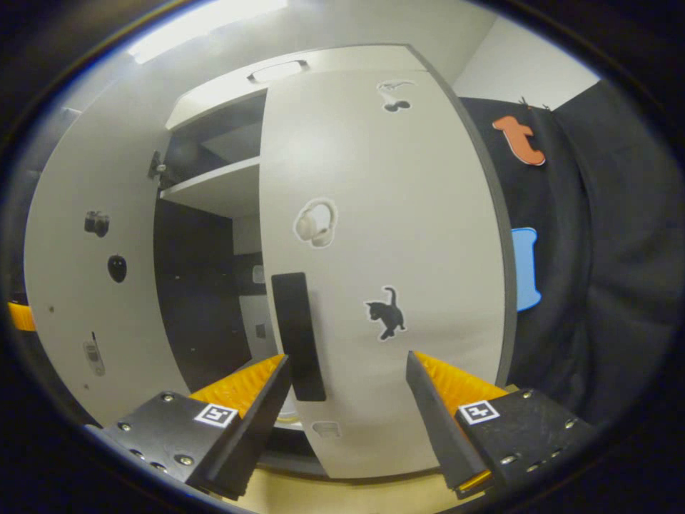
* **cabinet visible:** yep
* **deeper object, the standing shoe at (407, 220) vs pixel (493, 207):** no standing shoe visible
